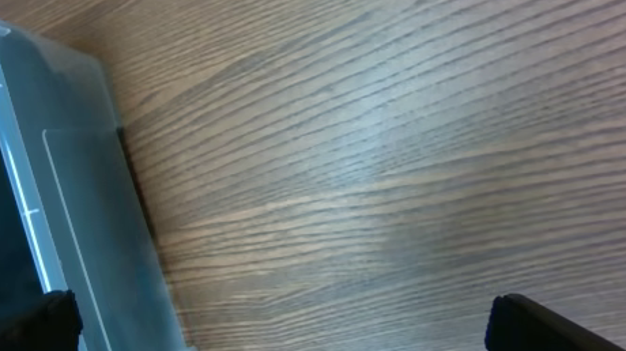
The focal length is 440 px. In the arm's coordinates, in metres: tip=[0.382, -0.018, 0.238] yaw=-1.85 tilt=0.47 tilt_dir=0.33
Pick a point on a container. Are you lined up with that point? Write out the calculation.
Container: pixel (56, 120)
Going straight down, the gripper lands at: (377, 184)
Error right in the image ≈ -0.221 m
Error up in the image ≈ 0.047 m
Image right, in the arm's axes = (cos(yaw), sin(yaw)) = (cos(-1.85), sin(-1.85)) = (-0.276, -0.961)
Image up, in the arm's axes = (-sin(yaw), cos(yaw)) = (0.961, -0.276)
Move = error right × image right + error up × image up = -0.221 × (-0.276, -0.961) + 0.047 × (0.961, -0.276) = (0.106, 0.199) m
New position = tip + move = (0.382, -0.018) + (0.106, 0.199) = (0.488, 0.181) m
Length of the move = √(0.106² + 0.199²) = 0.225 m
Lined up (within 0.02 m)? 0.225 ≥ 0.02, so no
